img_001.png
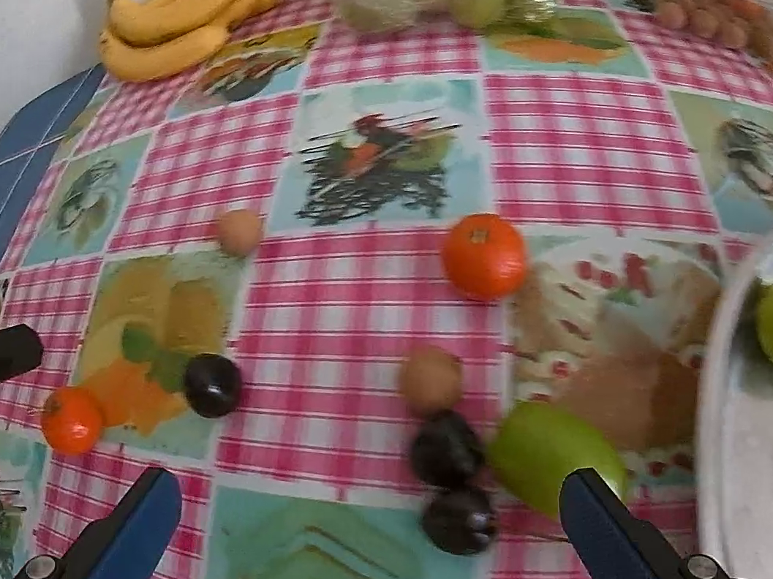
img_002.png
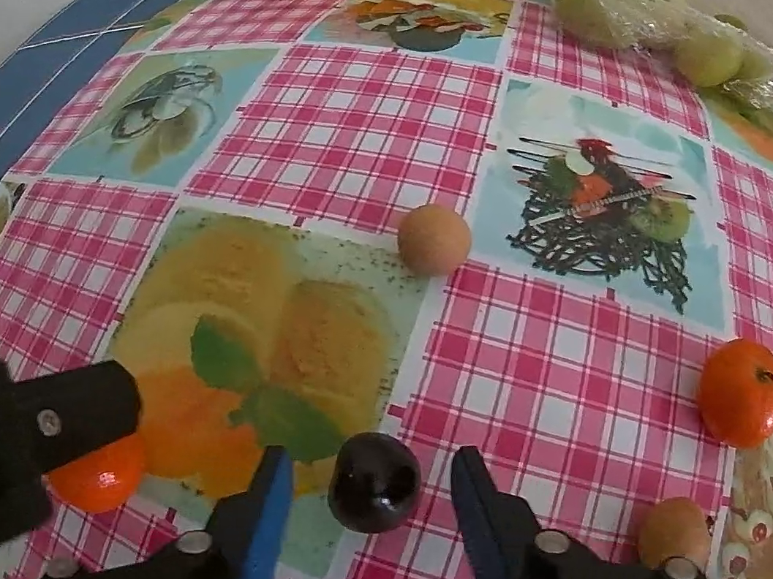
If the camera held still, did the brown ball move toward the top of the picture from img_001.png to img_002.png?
yes

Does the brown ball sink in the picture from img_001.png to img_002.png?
no

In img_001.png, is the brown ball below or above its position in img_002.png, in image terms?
below

